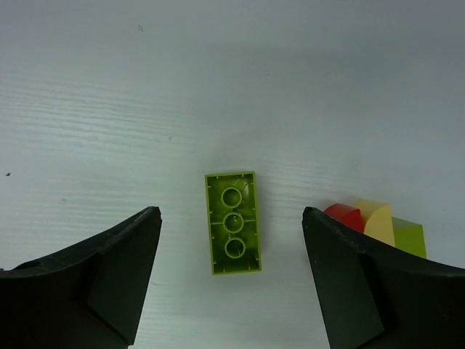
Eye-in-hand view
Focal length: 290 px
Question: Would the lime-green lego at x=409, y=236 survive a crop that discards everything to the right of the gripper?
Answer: no

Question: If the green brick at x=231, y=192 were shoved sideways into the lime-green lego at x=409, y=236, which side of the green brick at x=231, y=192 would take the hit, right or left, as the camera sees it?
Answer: right

